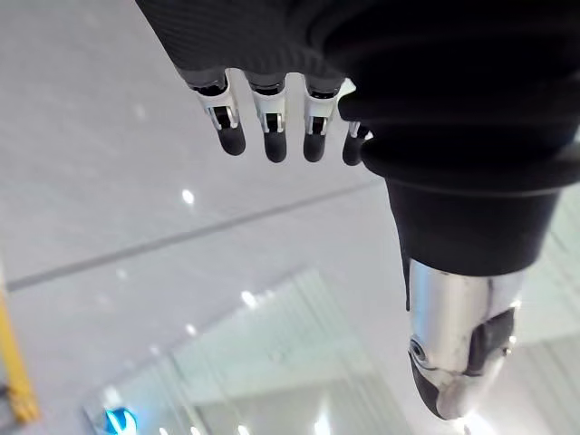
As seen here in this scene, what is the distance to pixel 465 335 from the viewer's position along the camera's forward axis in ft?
0.236

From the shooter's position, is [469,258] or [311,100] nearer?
[469,258]

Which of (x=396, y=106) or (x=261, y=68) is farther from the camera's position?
(x=261, y=68)

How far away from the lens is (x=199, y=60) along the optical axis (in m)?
0.078

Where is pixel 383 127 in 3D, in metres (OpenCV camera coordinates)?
(0.020, -0.023, 0.064)

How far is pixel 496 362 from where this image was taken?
79 millimetres

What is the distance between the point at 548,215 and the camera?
5.8 cm

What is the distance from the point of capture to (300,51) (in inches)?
2.70

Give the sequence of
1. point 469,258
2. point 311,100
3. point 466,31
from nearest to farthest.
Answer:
point 466,31 < point 469,258 < point 311,100

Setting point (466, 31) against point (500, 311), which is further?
point (500, 311)

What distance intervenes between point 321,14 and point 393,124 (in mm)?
28

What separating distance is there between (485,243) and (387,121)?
0.114 ft

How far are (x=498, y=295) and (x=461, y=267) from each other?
11mm

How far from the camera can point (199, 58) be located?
0.252 feet

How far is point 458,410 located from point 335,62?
12.5 centimetres

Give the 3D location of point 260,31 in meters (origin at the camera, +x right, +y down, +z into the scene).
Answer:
(-0.009, -0.045, 0.064)

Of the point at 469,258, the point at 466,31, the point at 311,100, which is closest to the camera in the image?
the point at 466,31

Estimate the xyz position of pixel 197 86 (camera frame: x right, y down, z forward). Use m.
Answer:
(-0.040, -0.054, 0.107)

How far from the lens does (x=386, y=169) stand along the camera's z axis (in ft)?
0.213

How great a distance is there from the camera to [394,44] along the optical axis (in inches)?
1.98

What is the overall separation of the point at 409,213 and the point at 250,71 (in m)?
0.061

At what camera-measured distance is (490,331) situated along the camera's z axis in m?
0.071
